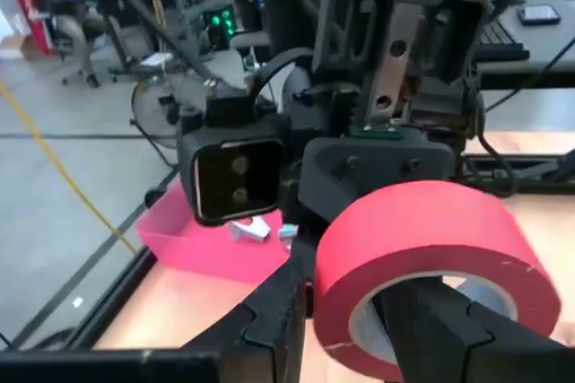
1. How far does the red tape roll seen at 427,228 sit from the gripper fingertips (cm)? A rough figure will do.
It measures 3 cm.
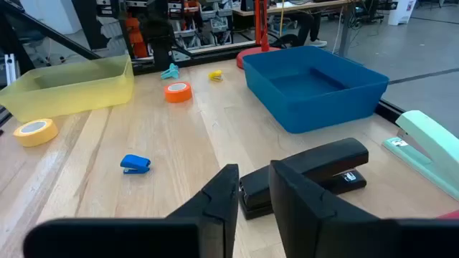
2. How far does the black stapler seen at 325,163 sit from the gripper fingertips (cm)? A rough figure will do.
It measures 17 cm.
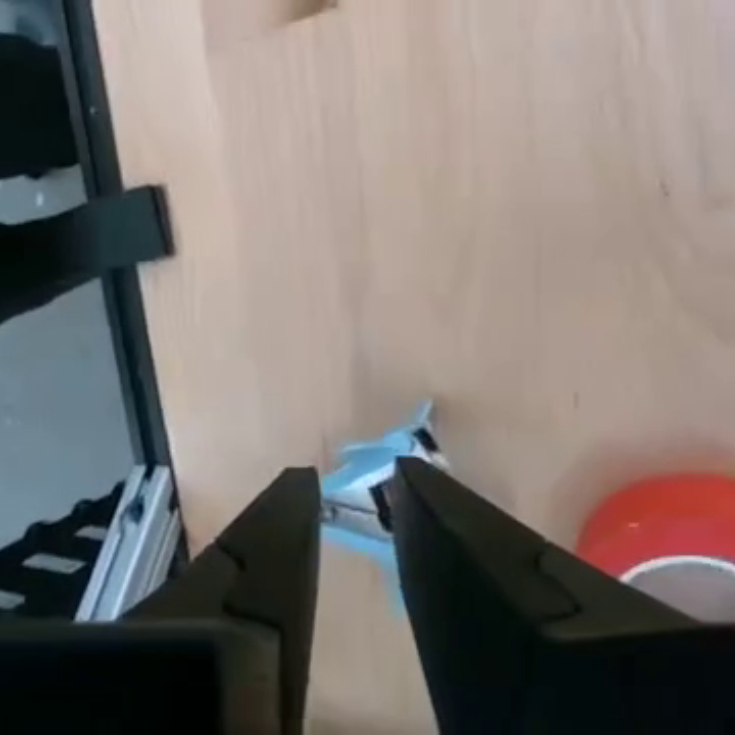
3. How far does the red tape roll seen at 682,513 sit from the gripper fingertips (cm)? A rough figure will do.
It measures 9 cm.
